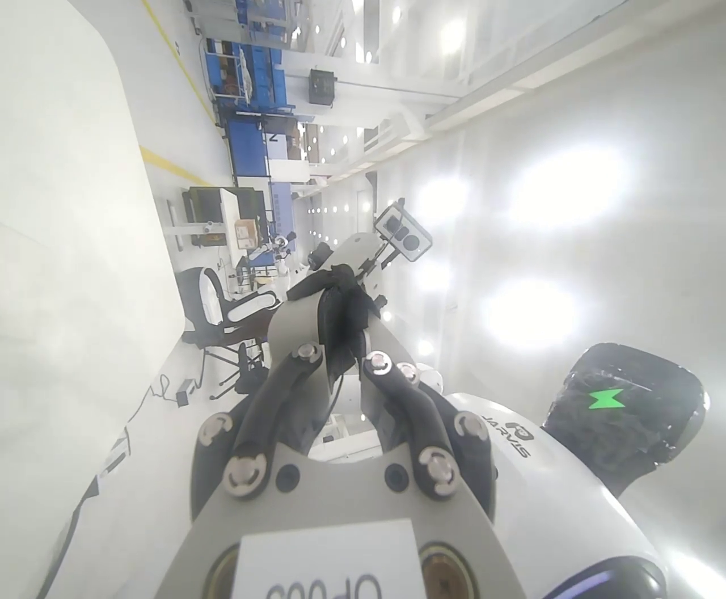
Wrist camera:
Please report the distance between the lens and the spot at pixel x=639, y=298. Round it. ~3.66 m
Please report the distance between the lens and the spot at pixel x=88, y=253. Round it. ~0.36 m
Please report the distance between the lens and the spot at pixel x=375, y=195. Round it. ~8.51 m
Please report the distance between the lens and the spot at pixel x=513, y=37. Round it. ~4.71 m
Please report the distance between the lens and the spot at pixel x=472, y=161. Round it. ~6.01 m
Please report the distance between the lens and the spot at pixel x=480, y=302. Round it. ~6.05 m
